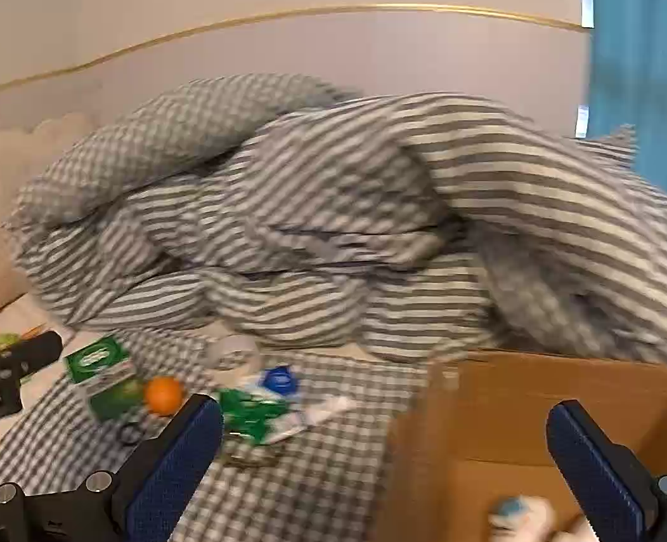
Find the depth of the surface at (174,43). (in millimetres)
1261mm
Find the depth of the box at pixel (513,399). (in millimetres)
307mm
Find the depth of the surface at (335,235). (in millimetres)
490mm
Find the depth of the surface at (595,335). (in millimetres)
309mm
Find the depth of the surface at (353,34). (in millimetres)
1122mm
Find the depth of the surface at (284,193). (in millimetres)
472mm
